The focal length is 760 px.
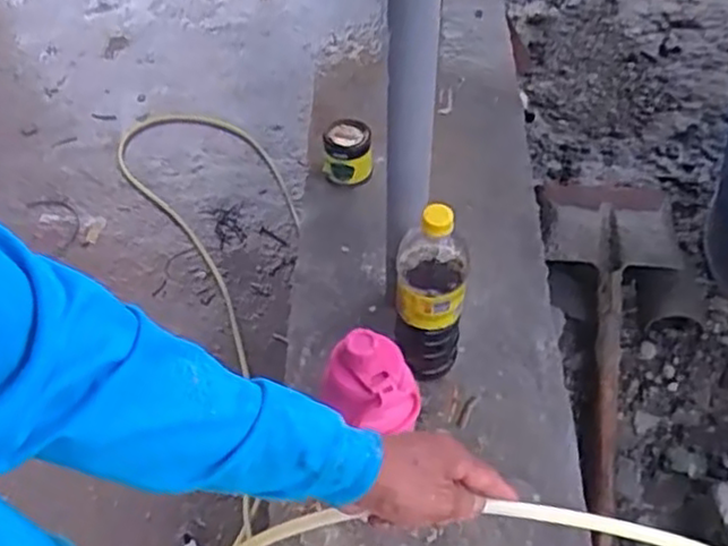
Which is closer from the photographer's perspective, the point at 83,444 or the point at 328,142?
the point at 83,444

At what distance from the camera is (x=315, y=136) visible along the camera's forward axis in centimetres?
116.7

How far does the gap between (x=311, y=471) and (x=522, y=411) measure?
1.679 feet

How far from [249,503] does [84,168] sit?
3.502ft

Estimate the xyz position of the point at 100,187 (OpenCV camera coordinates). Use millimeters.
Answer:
(-660, -214, 1859)

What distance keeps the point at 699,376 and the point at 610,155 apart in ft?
1.835

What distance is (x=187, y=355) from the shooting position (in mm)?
443

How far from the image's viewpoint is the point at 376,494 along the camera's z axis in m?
0.509

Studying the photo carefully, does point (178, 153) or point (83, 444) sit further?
point (178, 153)

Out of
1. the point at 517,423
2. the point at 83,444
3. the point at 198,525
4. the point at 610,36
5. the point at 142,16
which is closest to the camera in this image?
the point at 83,444

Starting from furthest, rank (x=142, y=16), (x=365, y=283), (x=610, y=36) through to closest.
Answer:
(x=142, y=16)
(x=610, y=36)
(x=365, y=283)

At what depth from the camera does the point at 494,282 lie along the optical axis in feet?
3.549

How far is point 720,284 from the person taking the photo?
53.37 inches

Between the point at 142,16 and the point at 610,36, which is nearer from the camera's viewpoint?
the point at 610,36

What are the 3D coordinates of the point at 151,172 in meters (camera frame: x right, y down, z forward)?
(-0.533, -0.251, 1.871)

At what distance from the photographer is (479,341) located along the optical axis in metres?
1.024

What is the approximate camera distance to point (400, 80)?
0.775 meters

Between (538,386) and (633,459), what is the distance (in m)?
0.321

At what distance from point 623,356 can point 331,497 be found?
34.71 inches

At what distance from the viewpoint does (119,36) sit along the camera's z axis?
2.198m

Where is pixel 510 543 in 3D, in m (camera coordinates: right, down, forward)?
(0.156, 0.290, 0.836)

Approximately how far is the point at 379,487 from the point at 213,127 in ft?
5.299

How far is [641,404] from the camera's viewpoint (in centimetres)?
123.5
